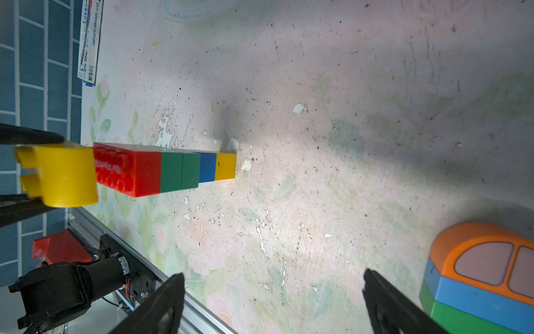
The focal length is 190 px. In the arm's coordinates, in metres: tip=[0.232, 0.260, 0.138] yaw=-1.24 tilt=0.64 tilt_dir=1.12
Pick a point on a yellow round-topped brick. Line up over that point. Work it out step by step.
Yellow round-topped brick: at (63, 173)
Spot straight below the gripper: (324, 219)
Error right in the image: about -0.111 m
Error up in the image: about 0.049 m
Image right, in the arm's axes = (cos(yaw), sin(yaw)) = (cos(-1.24), sin(-1.24)) = (0.325, -0.946)
Image up, in the arm's axes = (-sin(yaw), cos(yaw)) = (0.946, 0.325)
Move = error right * image right + error up * image up = -0.111 * (0.325, -0.946) + 0.049 * (0.946, 0.325) = (0.010, 0.121) m
Target = tip + move = (0.232, 0.260) + (0.010, 0.121) = (0.242, 0.381) m
Distance to move = sqrt(0.010^2 + 0.121^2) = 0.121 m
Lined up before the move (within 0.02 m)? 0.121 >= 0.02, so no
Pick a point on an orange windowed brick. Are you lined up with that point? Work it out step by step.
Orange windowed brick: at (485, 254)
Spot straight below the gripper: (324, 219)
Error right in the image: about 0.114 m
Error up in the image: about -0.001 m
Image right, in the arm's axes = (cos(yaw), sin(yaw)) = (cos(-1.24), sin(-1.24)) = (0.325, -0.946)
Image up, in the arm's axes = (-sin(yaw), cos(yaw)) = (0.946, 0.325)
Move = error right * image right + error up * image up = 0.114 * (0.325, -0.946) + (-0.001) * (0.946, 0.325) = (0.036, -0.108) m
Target = tip + move = (0.232, 0.260) + (0.036, -0.108) = (0.268, 0.152) m
Distance to move = sqrt(0.036^2 + (-0.108)^2) = 0.114 m
Lined up (within 0.02 m)? 0.114 >= 0.02, so no
